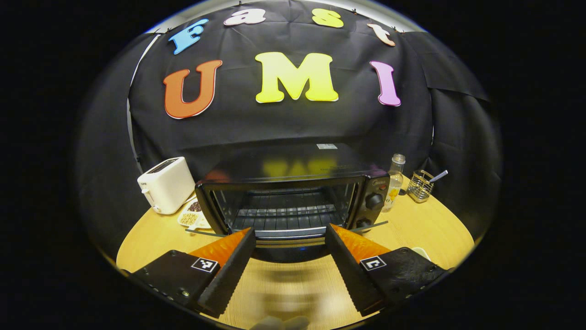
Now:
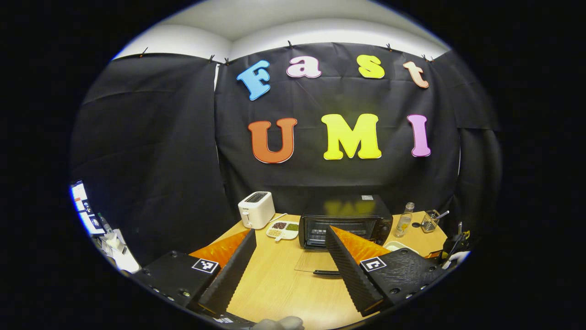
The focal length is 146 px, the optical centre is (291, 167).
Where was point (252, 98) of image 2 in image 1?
[176, 52]
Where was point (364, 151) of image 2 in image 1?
[314, 92]
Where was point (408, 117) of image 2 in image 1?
[371, 63]
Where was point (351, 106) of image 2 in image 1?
[297, 45]
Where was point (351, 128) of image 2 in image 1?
[296, 66]
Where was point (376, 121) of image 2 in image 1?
[330, 61]
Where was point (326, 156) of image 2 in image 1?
[259, 99]
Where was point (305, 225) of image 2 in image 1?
[209, 199]
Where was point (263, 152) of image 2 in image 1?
[177, 105]
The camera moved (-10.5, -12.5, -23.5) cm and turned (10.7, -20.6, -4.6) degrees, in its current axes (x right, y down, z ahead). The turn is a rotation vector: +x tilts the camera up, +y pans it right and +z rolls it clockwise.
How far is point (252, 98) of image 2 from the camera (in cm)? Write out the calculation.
Same point in image 1: (176, 52)
Lens distortion: too large to triangulate
Depth: about 82.8 cm
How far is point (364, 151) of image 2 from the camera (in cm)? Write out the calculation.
Same point in image 1: (314, 92)
Lens distortion: too large to triangulate
Depth: about 73.2 cm
